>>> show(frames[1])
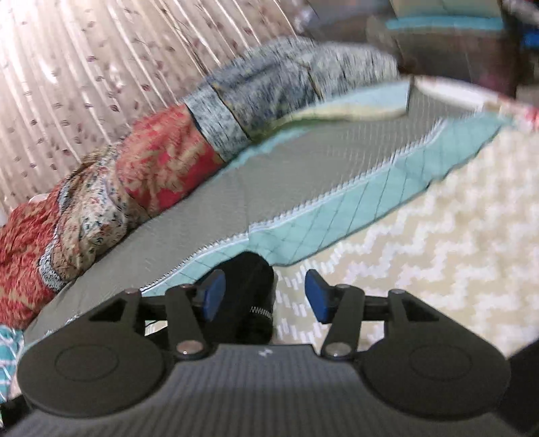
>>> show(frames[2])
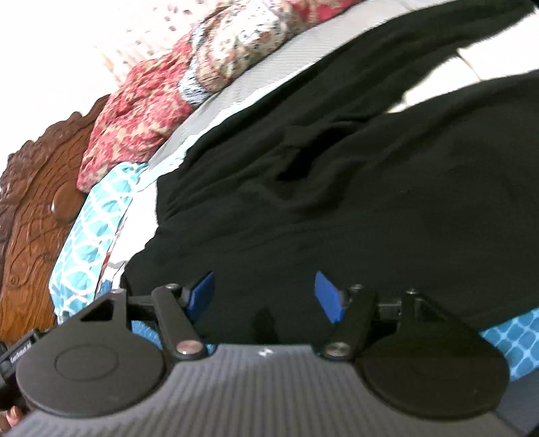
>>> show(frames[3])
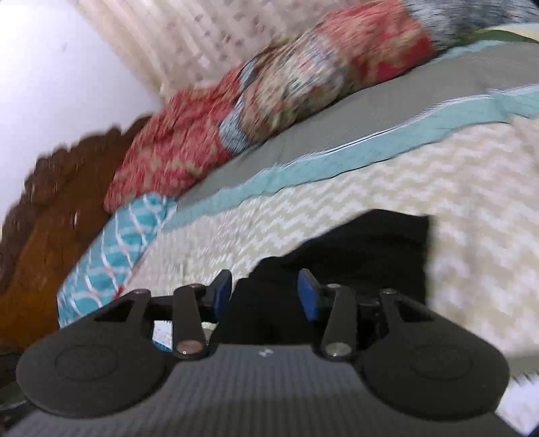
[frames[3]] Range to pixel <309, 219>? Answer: 0.325m
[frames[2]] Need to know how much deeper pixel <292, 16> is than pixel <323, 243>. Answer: 0.290m
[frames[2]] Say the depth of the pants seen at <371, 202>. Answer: 0.175m
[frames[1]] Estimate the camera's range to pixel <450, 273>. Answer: 0.125m
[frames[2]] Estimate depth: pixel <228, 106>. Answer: 0.547m
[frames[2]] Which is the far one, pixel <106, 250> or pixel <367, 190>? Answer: pixel <106, 250>
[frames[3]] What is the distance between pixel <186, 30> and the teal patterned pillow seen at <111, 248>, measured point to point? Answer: 1.175m
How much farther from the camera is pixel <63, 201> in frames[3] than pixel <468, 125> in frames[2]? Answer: 0.679m
